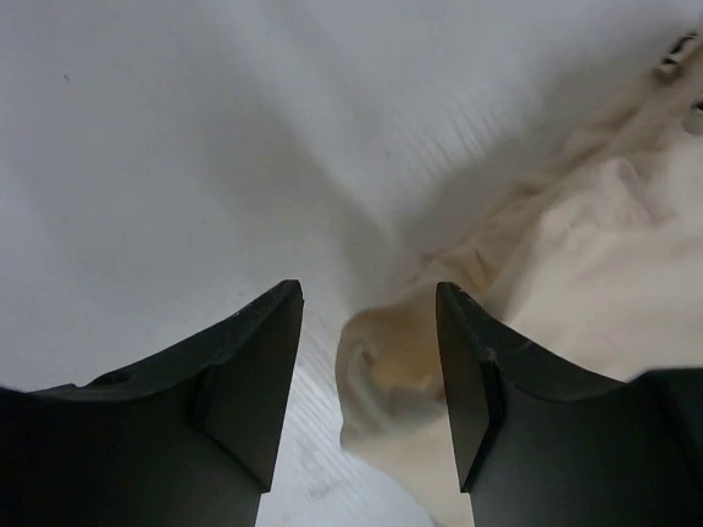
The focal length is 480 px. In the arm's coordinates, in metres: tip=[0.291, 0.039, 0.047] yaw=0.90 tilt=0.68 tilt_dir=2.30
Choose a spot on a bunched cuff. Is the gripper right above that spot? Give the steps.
Bunched cuff: at (391, 369)
Where the gripper would land: (365, 258)
Error right in the picture ~ 0.005 m
Error up in the picture ~ -0.029 m
Picture right, in the arm's axes = (cos(yaw), sin(yaw)) = (cos(0.90), sin(0.90)) = (0.622, 0.783)
Picture up, in the arm's axes = (-sin(yaw), cos(yaw)) = (-0.783, 0.622)
Move = error right * picture right + error up * picture up = 0.005 * (0.622, 0.783) + (-0.029) * (-0.783, 0.622) = (0.026, -0.014) m
Goal = tip + move = (0.291, 0.039) + (0.026, -0.014) = (0.317, 0.025) m
Distance to move = sqrt(0.026**2 + (-0.014)**2) = 0.030 m
Lined up (within 0.02 m)? 0.030 >= 0.02, so no
